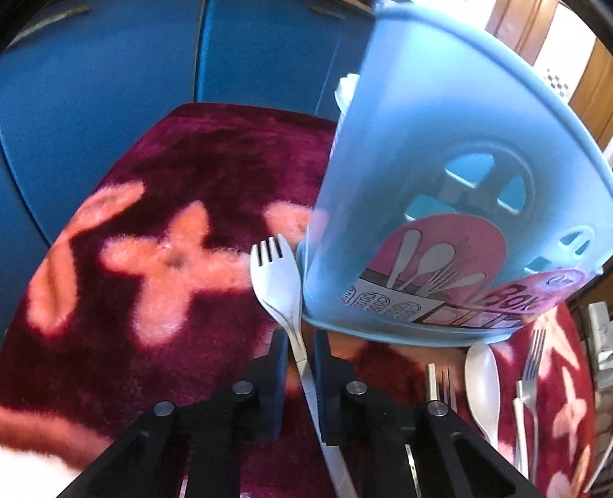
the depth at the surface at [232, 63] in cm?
42.6 centimetres
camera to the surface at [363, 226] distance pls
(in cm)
7.6 centimetres
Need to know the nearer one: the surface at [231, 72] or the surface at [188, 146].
The surface at [188, 146]
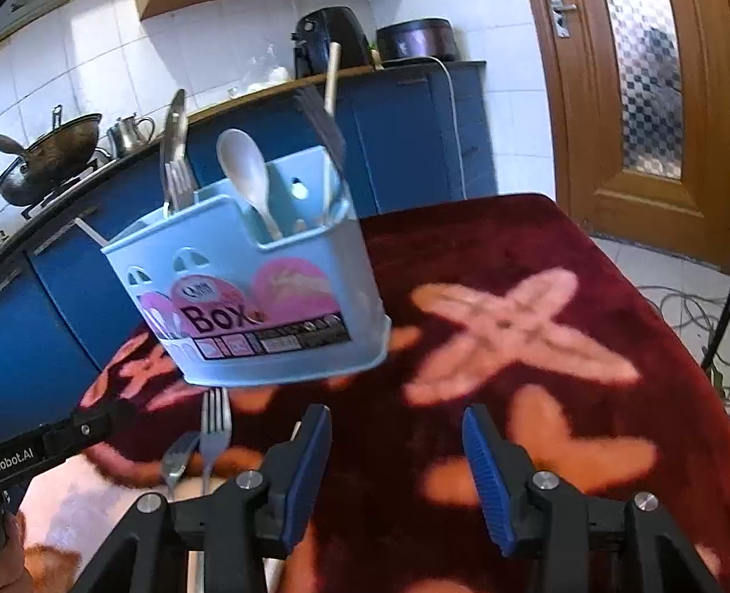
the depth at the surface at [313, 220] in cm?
24.2 centimetres
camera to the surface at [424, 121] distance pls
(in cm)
108.0 centimetres
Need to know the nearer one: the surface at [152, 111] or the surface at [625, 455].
The surface at [625, 455]
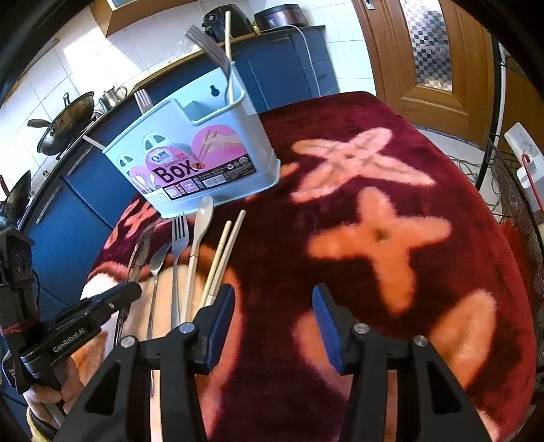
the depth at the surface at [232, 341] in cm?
12.8 centimetres
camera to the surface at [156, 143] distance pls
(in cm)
17.4 centimetres
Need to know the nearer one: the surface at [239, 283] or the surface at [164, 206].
The surface at [239, 283]
